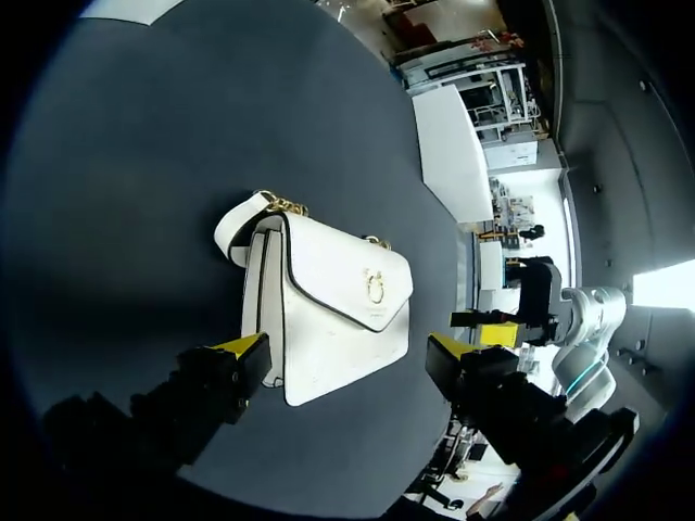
Am I right that point (257, 204) is closer to the camera than point (522, 231), or not? Yep.
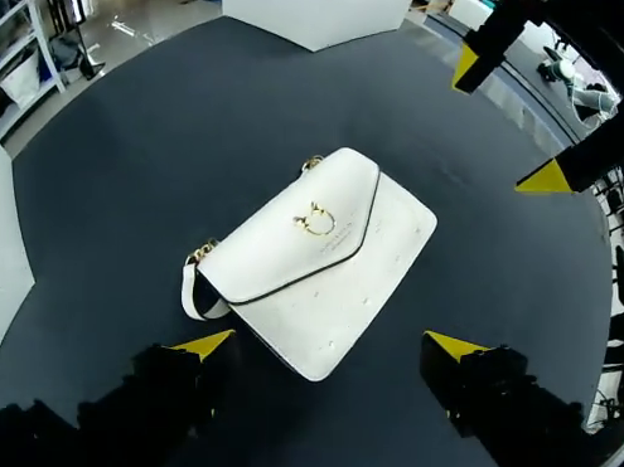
Am I right that point (455, 52) is closer to the camera than the bag at (315, 261), or not? Nope.
